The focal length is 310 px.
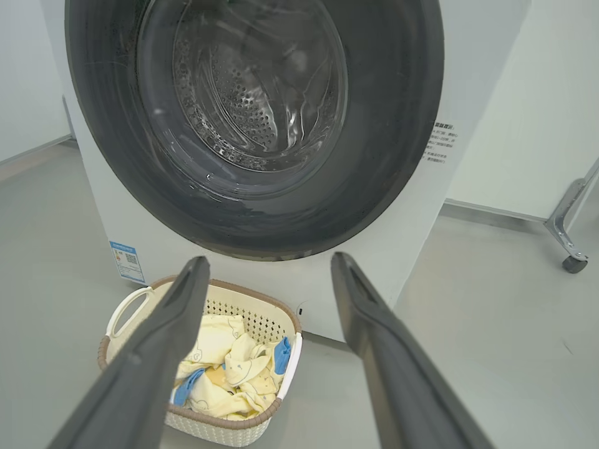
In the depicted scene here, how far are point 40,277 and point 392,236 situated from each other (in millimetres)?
793

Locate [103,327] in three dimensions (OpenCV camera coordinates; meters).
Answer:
(-0.402, 0.213, 0.601)

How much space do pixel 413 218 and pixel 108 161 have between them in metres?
0.465

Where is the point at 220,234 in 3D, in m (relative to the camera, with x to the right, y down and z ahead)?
(-0.126, 0.017, 0.487)

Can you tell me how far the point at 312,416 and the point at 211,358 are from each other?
20.0 centimetres

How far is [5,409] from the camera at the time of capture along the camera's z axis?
1.493ft

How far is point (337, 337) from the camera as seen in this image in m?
0.621

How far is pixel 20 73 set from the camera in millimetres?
953

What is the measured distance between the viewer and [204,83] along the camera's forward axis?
1.464 ft

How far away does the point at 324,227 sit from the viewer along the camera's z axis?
0.432 meters

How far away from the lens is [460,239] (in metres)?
1.046

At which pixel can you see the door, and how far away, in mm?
[254, 119], 466 mm

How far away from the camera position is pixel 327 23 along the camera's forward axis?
0.342m

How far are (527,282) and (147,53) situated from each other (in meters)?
1.056

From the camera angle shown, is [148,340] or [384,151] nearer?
[148,340]

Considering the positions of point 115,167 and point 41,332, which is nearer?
point 115,167

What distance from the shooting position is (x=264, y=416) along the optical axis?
0.381m

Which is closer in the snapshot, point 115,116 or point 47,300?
point 115,116
